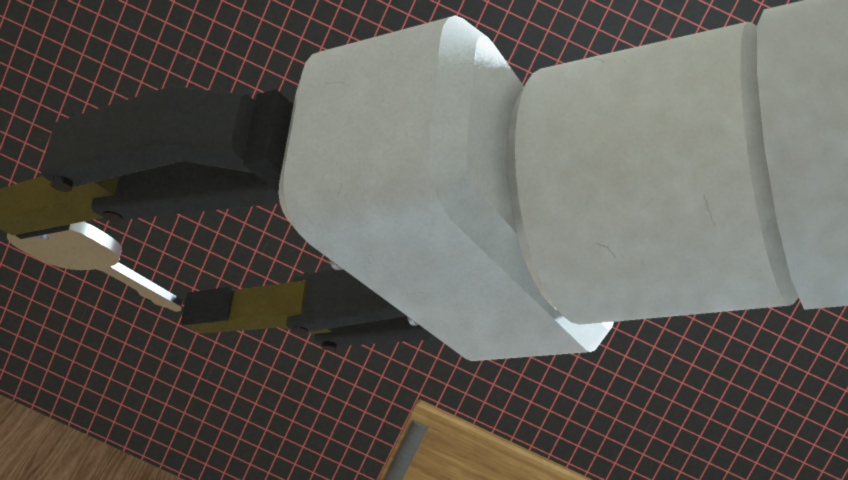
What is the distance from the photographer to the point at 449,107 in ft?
0.569

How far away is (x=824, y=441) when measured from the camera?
100.69 inches

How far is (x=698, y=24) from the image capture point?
7.849ft

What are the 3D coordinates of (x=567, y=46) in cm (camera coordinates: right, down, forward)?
(36.1, -48.6, 242.0)

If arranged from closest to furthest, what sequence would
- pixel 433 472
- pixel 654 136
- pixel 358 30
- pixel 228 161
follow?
pixel 654 136 → pixel 228 161 → pixel 433 472 → pixel 358 30

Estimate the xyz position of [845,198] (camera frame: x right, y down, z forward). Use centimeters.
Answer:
(6.8, -0.7, 15.5)

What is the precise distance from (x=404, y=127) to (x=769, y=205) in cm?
6.5

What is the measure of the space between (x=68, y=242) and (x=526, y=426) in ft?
7.964

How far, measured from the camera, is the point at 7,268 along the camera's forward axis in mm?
2603

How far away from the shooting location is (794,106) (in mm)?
158

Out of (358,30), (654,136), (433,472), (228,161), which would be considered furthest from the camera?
(358,30)

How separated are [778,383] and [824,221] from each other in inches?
100.85

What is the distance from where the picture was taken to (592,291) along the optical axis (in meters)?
0.184

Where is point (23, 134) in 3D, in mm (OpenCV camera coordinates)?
(-1055, -278, 2537)

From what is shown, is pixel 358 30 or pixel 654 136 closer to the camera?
pixel 654 136

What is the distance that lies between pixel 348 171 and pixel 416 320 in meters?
0.055

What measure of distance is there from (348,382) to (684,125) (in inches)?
97.73

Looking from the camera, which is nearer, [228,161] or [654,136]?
[654,136]

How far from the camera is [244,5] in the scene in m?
2.447

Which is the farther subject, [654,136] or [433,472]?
[433,472]

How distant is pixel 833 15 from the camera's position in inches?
6.44

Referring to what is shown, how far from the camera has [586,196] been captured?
175mm

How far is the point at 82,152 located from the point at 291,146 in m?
0.047
